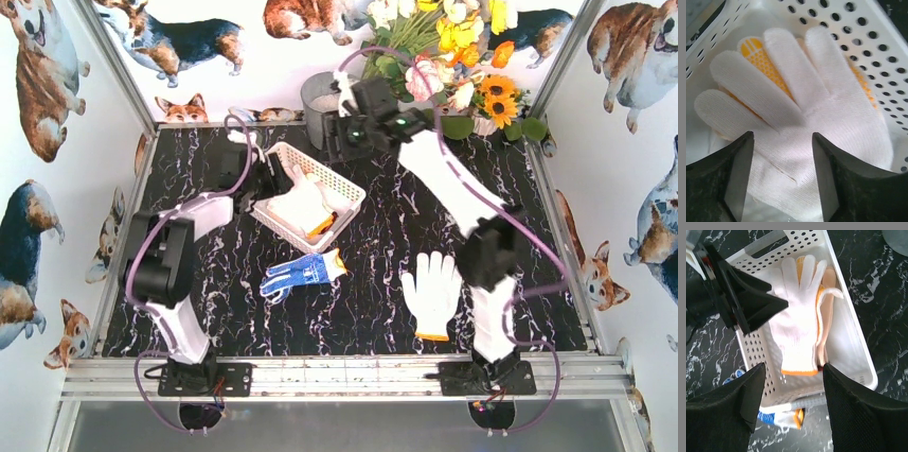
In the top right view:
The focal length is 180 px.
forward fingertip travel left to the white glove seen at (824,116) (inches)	0.7
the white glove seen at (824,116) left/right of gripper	right
